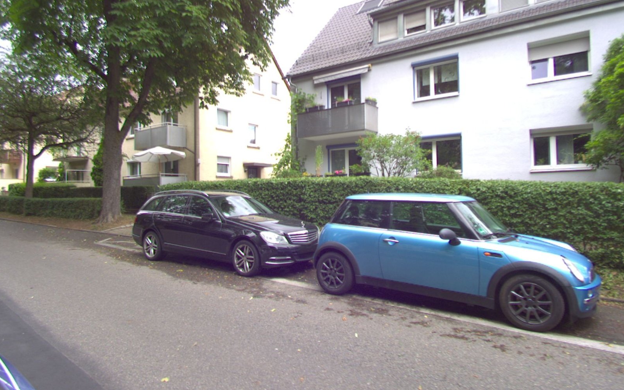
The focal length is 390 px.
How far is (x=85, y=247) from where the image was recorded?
10.4 metres

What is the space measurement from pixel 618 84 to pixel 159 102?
51.2 ft

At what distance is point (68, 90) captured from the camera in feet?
74.5

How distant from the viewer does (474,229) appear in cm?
449

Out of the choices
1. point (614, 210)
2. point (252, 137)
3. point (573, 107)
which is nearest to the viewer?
point (614, 210)

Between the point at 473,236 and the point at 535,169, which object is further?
the point at 535,169

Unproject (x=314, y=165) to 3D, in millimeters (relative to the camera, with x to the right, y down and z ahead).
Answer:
(146, -1320, 17972)

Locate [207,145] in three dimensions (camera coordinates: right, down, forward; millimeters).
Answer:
(-6291, -2902, 23369)

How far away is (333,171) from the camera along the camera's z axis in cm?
1792

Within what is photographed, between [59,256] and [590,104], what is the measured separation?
600 inches

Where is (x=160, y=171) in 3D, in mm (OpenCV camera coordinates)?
(-8719, -1298, 22540)

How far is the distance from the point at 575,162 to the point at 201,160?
1839 centimetres

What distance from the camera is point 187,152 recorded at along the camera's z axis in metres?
23.7

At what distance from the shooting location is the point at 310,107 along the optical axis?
54.9 ft

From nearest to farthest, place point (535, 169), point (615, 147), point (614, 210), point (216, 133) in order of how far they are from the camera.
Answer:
point (614, 210), point (615, 147), point (535, 169), point (216, 133)

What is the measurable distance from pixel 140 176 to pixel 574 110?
80.3 ft

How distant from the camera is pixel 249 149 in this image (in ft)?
86.2

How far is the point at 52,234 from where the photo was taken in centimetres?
1403

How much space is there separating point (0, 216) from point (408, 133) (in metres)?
22.6

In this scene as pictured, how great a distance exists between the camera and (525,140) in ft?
42.4

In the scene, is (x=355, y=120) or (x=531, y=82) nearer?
(x=531, y=82)

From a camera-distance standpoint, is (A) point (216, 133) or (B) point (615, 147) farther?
(A) point (216, 133)

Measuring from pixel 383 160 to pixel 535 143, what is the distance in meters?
5.21
